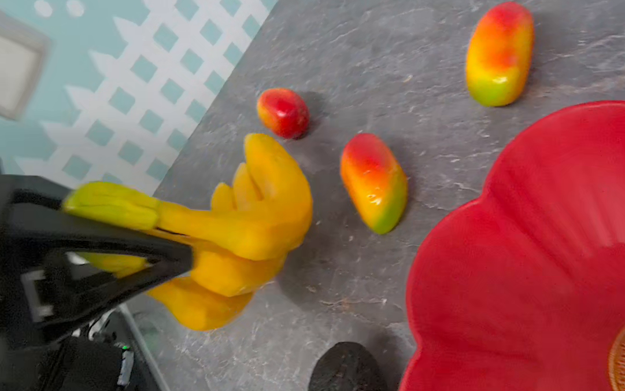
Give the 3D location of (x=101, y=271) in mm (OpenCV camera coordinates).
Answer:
(-115, 41, 233)

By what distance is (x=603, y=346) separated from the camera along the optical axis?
0.176 meters

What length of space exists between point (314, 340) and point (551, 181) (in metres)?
0.206

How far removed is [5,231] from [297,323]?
0.207 metres

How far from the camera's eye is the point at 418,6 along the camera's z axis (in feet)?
1.421

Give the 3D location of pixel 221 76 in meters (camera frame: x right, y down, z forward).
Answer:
(-0.159, -0.200, 0.770)

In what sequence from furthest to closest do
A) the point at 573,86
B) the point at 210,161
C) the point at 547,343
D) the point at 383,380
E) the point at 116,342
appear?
the point at 210,161 → the point at 116,342 → the point at 573,86 → the point at 383,380 → the point at 547,343

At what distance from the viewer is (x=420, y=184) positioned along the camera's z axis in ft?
1.031

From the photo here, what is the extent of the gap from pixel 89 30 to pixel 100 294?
559 millimetres

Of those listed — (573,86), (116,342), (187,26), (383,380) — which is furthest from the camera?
(187,26)

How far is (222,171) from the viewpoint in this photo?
1.799 feet

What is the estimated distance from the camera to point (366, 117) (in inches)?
15.86

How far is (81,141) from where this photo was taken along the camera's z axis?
2.240 feet

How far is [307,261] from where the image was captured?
14.14 inches

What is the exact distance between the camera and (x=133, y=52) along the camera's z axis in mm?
691

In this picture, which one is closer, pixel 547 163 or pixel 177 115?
pixel 547 163

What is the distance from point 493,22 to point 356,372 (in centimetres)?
25.1

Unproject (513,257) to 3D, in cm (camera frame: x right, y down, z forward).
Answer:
(11.9, 3.4, 21.2)

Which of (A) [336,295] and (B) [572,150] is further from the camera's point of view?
(A) [336,295]

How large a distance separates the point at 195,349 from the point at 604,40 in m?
0.437

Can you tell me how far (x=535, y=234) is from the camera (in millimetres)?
210

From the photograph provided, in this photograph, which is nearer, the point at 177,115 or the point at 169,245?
the point at 169,245

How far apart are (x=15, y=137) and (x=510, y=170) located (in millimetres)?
688
